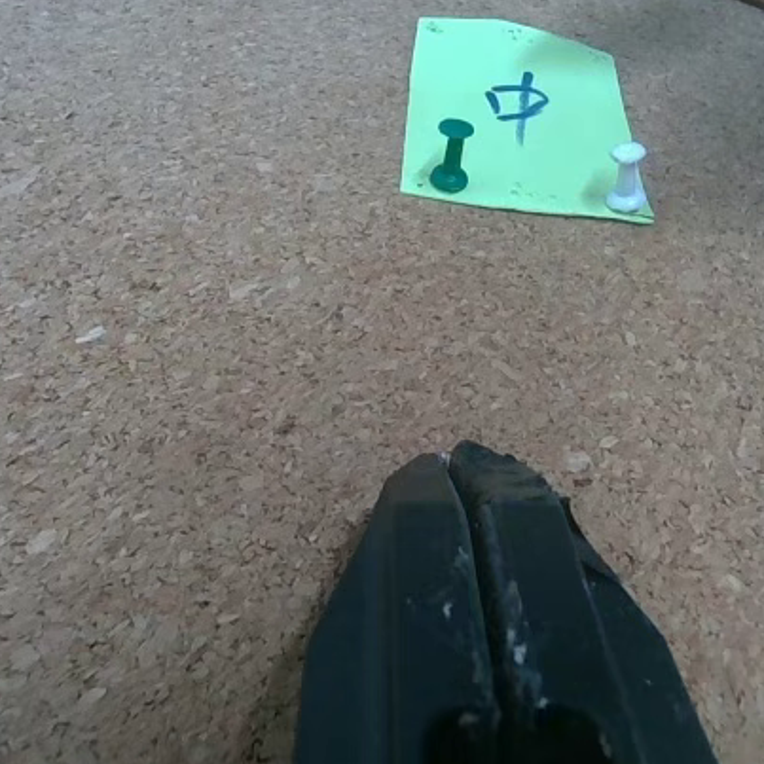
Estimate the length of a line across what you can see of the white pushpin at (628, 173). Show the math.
Physical span: about 1.4 cm
Opposite edges: (628, 143), (628, 213)
Span in the image = 213 - 143 = 70 px
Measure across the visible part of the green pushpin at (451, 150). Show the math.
Physical span: about 1.4 cm
Opposite edges: (446, 192), (455, 121)
Span in the image = sqrt((455 - 446)^2 + (192 - 121)^2) = 72 px
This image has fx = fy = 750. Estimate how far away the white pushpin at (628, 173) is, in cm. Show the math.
Distance from the camera = focal length * physical span / span in the image = 750 * 1.4 / 70 = 15.0 cm
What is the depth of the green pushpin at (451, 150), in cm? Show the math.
Distance from the camera = focal length * physical span / span in the image = 750 * 1.4 / 72 = 14.6 cm
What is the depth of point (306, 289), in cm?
12.7
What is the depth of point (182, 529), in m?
0.097
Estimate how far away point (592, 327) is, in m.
0.130
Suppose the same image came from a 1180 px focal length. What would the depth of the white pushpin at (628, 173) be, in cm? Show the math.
Distance from the camera = focal length * physical span / span in the image = 1180 * 1.4 / 70 = 23.6 cm
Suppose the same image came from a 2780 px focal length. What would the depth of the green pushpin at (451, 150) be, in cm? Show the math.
Distance from the camera = focal length * physical span / span in the image = 2780 * 1.4 / 72 = 54.1 cm
